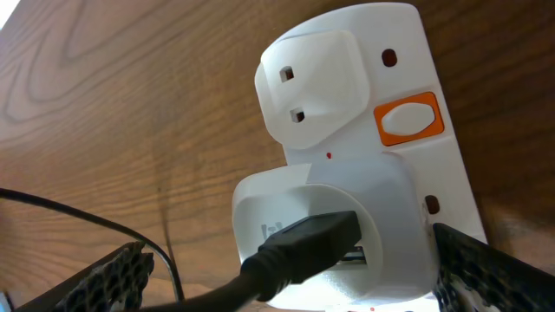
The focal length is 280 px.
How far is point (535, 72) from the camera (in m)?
0.099
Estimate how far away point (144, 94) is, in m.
0.216
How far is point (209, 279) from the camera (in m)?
0.198
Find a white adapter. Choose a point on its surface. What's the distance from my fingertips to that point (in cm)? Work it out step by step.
Where the fingertips would meet: at (274, 257), depth ≈ 9.5 cm
White adapter: at (355, 112), depth ≈ 10.5 cm
Forward = object depth - fingertip depth = 10.5 - 9.5 = 1.0 cm
Right of the fingertips ≈ 3.1 cm
Down from the fingertips ≈ -5.1 cm
Total distance = sqrt(forward^2 + right^2 + down^2) = sqrt(1.0^2 + 3.1^2 + (-5.1)^2) = 6.1 cm
